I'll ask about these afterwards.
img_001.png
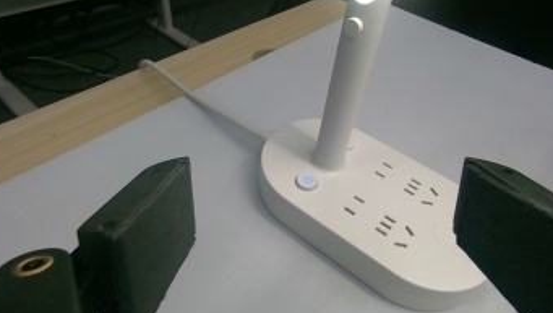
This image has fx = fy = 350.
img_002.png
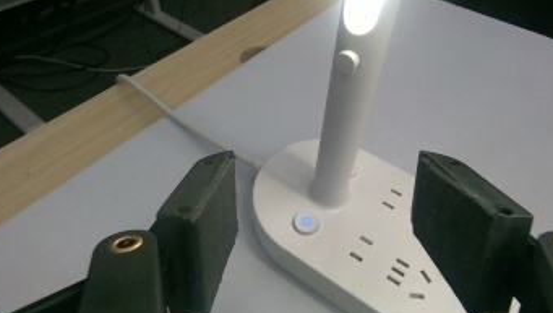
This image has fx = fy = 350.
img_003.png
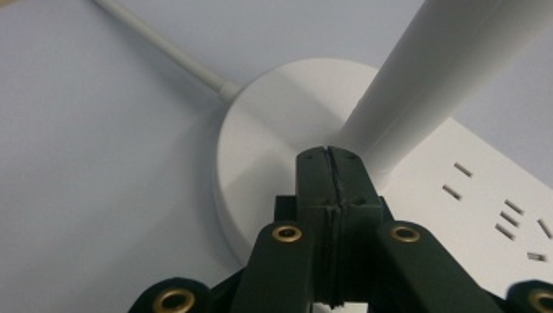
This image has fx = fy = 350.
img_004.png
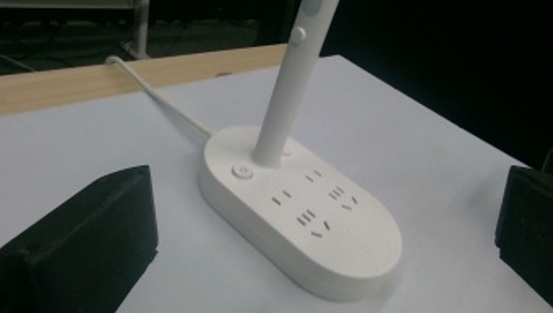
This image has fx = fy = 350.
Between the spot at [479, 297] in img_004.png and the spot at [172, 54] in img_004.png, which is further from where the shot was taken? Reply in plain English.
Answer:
Of the spot at [172, 54] in img_004.png and the spot at [479, 297] in img_004.png, the more distant from the viewpoint is the spot at [172, 54] in img_004.png.
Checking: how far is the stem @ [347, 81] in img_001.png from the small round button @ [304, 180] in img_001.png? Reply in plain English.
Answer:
The actual distance between the stem @ [347, 81] in img_001.png and the small round button @ [304, 180] in img_001.png is close to 0.077 m.
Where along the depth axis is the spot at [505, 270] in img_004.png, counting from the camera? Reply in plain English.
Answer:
The camera is separated from the spot at [505, 270] in img_004.png by 0.318 m.
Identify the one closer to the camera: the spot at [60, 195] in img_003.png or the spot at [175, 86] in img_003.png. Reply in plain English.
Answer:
Checking the spot at [60, 195] in img_003.png against the spot at [175, 86] in img_003.png, the one with less depth is the spot at [60, 195] in img_003.png.
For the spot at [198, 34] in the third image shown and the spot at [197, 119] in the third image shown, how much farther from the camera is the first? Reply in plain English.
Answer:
Measured from the camera, the spot at [198, 34] in the third image shown sits behind the spot at [197, 119] in the third image shown by 0.024 m.
